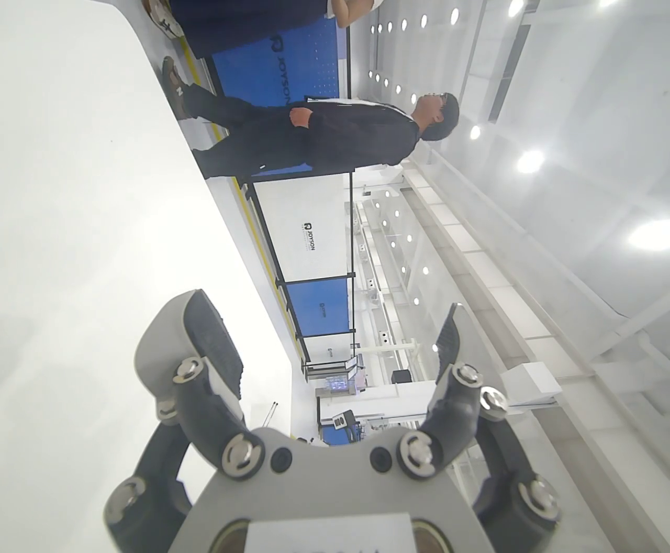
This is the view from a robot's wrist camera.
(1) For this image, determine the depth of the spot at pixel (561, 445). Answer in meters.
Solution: 2.77
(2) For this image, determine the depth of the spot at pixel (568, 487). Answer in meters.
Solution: 2.56
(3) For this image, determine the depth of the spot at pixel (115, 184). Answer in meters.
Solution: 0.24
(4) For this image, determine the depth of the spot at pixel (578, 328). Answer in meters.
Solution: 2.66
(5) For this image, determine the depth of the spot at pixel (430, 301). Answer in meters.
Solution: 4.87
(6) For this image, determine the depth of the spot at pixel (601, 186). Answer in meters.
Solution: 2.11
